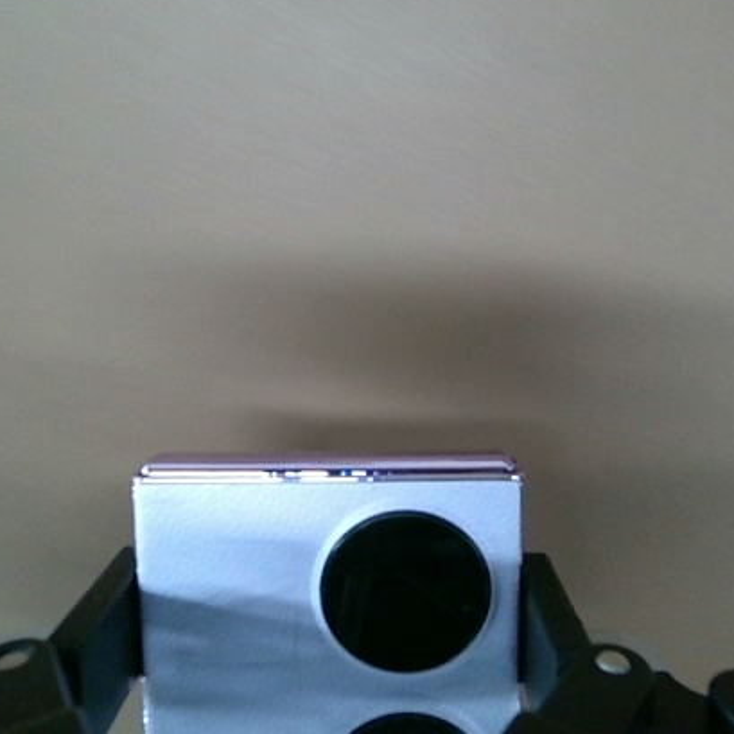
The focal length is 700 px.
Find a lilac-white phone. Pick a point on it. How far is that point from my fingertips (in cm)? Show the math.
Where the fingertips would meet: at (335, 574), depth ~ 16.4 cm
Lilac-white phone: at (329, 573), depth ~ 12.9 cm
Forward = object depth - fingertip depth = 12.9 - 16.4 = -3.5 cm
Right of the fingertips ~ 0.1 cm
Down from the fingertips ~ -1.4 cm
Total distance = sqrt(forward**2 + right**2 + down**2) = sqrt((-3.5)**2 + 0.1**2 + (-1.4)**2) = 3.8 cm
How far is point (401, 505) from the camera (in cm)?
12.9
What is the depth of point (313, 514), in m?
0.13
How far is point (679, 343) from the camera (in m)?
0.20
